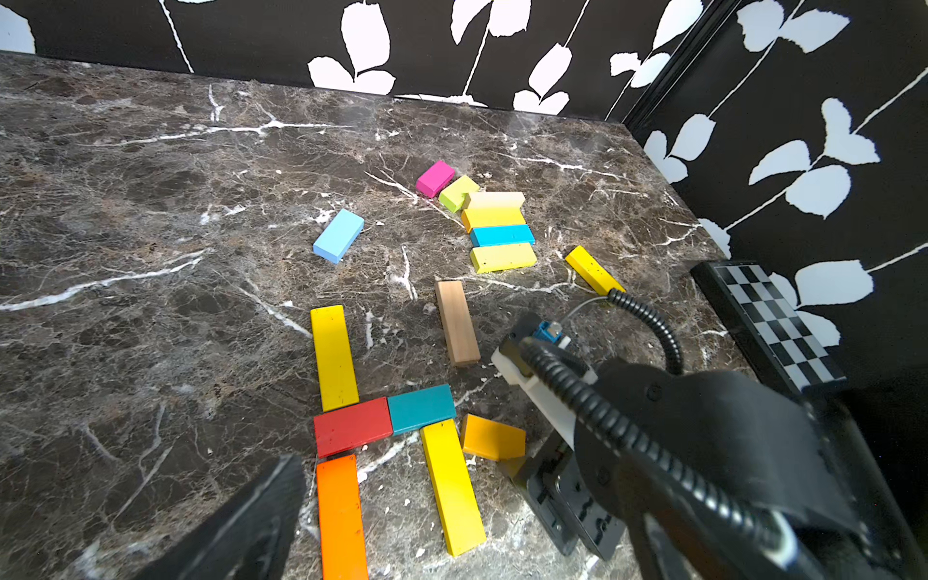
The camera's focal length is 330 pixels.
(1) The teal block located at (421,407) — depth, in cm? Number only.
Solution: 29.6
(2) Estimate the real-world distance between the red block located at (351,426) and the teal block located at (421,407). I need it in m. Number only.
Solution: 0.061
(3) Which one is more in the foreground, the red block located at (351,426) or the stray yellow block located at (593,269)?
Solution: red block
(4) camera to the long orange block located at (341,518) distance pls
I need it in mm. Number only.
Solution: 238
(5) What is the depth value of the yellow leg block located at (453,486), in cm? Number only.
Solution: 27.1
